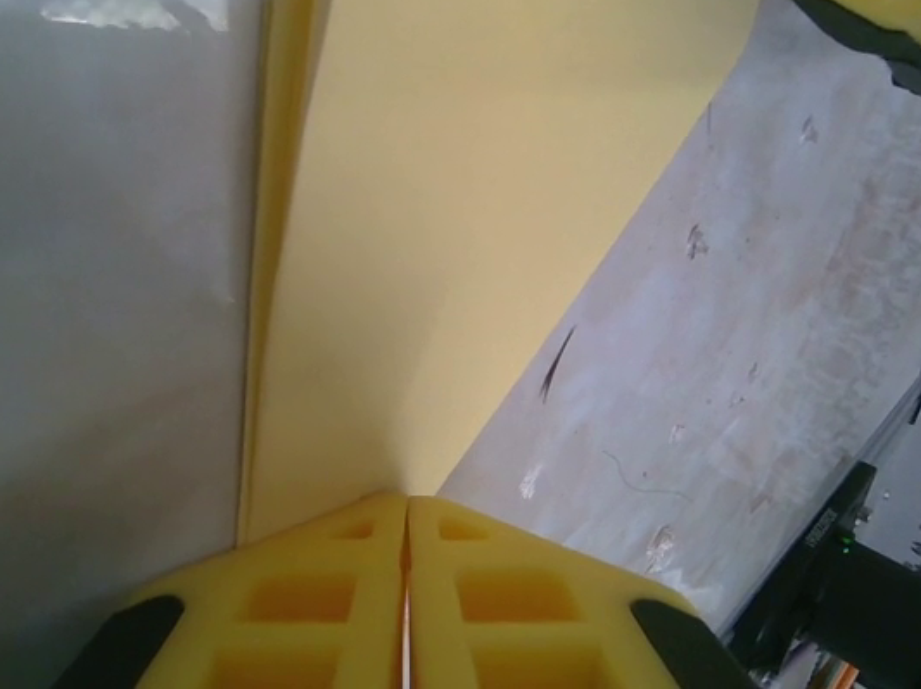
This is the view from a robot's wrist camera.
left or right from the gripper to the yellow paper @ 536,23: Right.
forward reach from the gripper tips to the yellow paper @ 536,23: 1.6 cm.
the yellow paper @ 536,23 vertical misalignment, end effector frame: Up: 6.4 cm.
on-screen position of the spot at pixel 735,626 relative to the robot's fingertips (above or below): Below.
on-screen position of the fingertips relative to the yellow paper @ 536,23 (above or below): Below.
